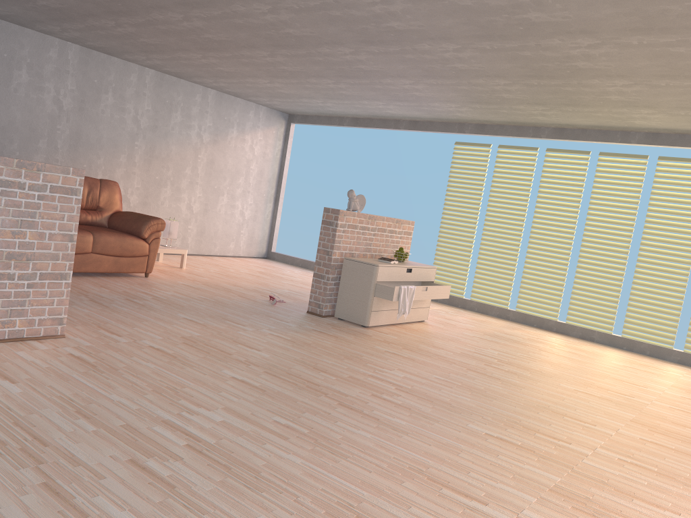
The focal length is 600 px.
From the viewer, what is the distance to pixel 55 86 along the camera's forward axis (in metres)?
6.99

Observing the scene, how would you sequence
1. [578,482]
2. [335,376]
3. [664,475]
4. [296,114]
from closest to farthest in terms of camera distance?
[578,482] < [664,475] < [335,376] < [296,114]

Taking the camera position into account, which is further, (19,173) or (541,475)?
(19,173)

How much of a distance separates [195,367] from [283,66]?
3957mm

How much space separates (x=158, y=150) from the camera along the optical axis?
8231mm

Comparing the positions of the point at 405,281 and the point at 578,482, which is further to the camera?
the point at 405,281

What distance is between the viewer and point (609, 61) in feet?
14.5

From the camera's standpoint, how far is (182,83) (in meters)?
8.34

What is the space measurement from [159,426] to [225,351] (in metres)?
1.38

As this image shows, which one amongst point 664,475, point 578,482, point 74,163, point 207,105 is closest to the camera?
point 578,482

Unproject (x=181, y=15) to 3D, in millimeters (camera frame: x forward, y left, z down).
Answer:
(5094, 1399, -2077)

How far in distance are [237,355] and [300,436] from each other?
4.28ft

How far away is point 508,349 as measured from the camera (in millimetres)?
5755

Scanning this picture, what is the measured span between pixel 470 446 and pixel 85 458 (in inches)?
70.8

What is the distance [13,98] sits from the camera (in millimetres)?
6659

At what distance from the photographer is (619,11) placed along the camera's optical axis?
3483mm

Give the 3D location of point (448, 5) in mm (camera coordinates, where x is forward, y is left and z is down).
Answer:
(3836, -660, -1628)

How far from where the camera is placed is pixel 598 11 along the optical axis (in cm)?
354

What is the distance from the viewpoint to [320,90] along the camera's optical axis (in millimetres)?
7437

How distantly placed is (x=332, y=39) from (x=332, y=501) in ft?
13.0

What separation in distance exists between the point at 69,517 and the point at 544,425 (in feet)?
8.77

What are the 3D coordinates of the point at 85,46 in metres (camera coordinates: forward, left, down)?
(7.11, 3.09, -2.53)
